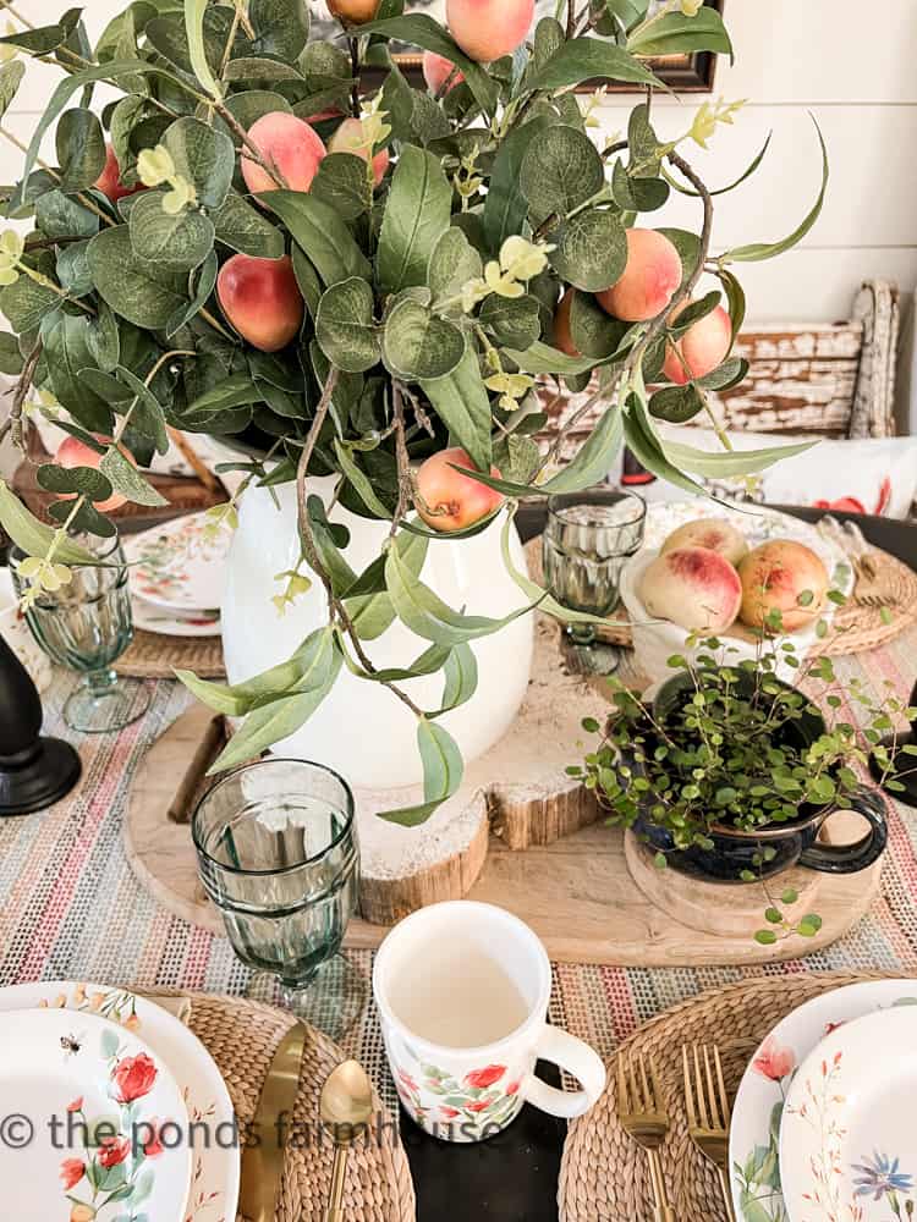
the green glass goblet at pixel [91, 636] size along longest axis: 0.144 m
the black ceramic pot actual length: 0.166 m
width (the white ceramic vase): 0.201 m
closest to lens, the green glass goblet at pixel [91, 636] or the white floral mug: the white floral mug
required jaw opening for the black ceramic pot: 0.112 m
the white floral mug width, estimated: 0.101 m
